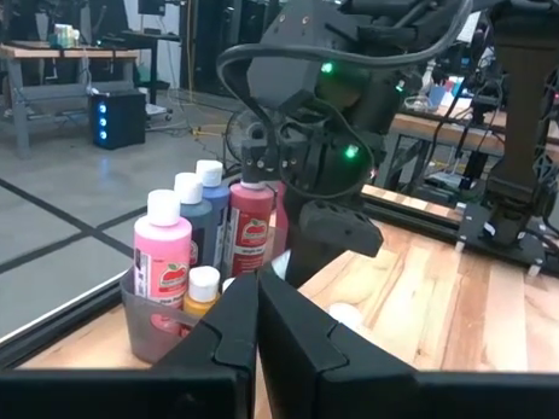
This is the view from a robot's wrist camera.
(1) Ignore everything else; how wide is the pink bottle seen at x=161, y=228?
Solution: 4.7 centimetres
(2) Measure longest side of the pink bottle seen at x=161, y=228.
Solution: 9.9 centimetres
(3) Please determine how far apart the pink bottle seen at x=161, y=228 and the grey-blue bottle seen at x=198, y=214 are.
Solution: 5.4 centimetres
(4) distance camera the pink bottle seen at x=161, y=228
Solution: 32.6 centimetres
